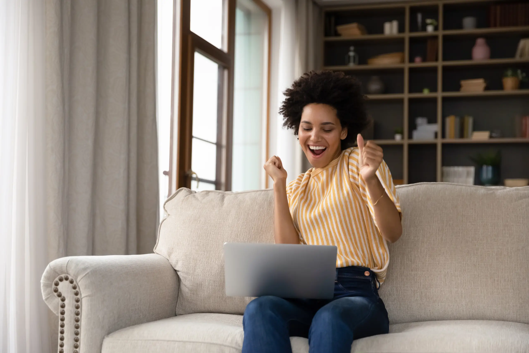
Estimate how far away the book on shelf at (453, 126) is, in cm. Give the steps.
Opposite edges: (452, 115), (452, 138)
Actual size ≈ 20.5 cm
Size in the image = 138 - 115 = 23 px
Focal length ≈ 570 px
Distance = focal length * actual size / size in the image = 570 * 20.5 / 23 = 508.0 cm
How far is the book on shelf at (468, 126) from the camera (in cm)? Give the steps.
Opposite edges: (468, 115), (467, 138)
Actual size ≈ 19.7 cm
Size in the image = sqrt((468 - 467)^2 + (138 - 115)^2) = 23 px
Distance = focal length * actual size / size in the image = 570 * 19.7 / 23 = 488.2 cm
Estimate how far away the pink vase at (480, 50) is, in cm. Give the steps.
Opposite edges: (480, 37), (480, 60)
Actual size ≈ 19.4 cm
Size in the image = 60 - 37 = 23 px
Distance = focal length * actual size / size in the image = 570 * 19.4 / 23 = 480.8 cm
